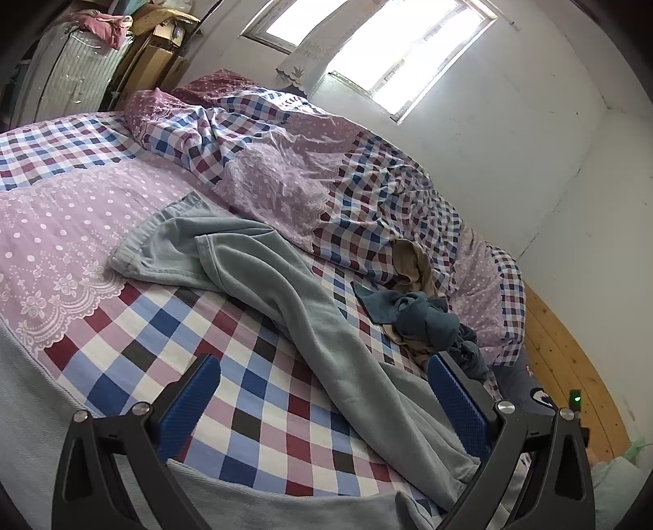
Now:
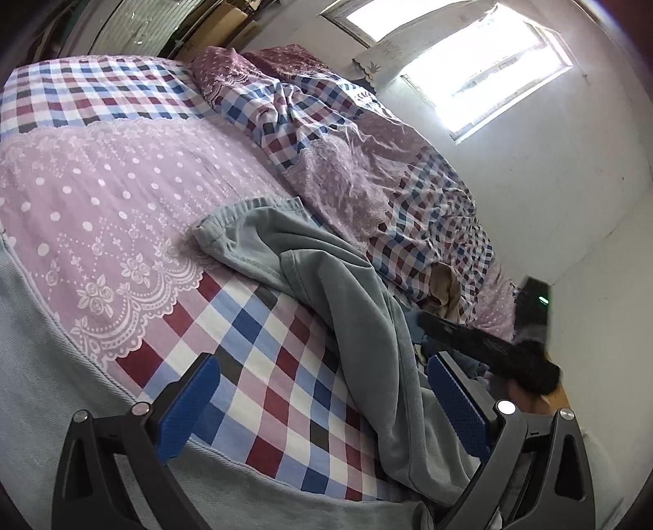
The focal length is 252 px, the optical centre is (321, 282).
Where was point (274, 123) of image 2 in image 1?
[198, 146]
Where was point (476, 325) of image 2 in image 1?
[460, 295]
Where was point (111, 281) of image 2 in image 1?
[45, 294]
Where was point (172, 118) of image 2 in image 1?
[105, 164]
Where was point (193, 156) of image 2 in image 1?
[123, 192]
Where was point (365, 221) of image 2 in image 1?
[305, 215]
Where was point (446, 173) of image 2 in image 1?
[388, 152]
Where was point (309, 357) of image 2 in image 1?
[237, 348]
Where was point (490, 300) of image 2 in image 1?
[468, 266]
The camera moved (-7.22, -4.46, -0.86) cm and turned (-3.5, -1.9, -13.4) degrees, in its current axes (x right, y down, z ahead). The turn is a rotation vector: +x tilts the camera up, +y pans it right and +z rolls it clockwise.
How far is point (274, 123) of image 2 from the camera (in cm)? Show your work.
Same point in image 1: (198, 146)
Lens distortion: too large to triangulate
Estimated depth ≈ 41.4 cm
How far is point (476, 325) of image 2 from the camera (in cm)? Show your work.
Same point in image 1: (460, 295)
Lens distortion: too large to triangulate
Estimated depth ≈ 77.0 cm
